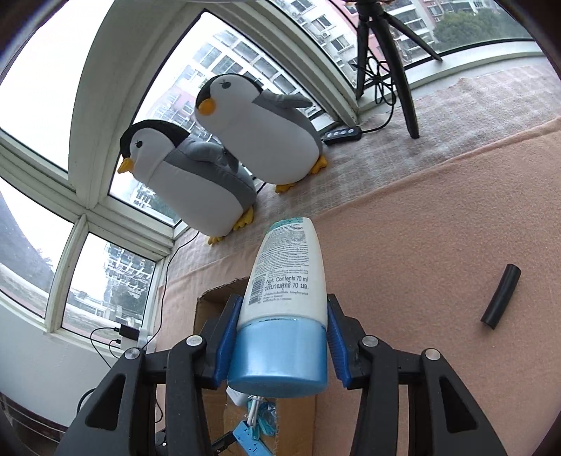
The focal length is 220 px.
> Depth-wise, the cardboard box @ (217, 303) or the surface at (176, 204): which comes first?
The cardboard box @ (217, 303).
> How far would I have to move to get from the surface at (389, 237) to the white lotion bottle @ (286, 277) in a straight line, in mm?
147 mm.
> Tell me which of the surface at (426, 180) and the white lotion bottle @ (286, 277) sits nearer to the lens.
The white lotion bottle @ (286, 277).
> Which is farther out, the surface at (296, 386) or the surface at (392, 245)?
The surface at (392, 245).
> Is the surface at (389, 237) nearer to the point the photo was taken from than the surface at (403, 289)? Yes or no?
No.
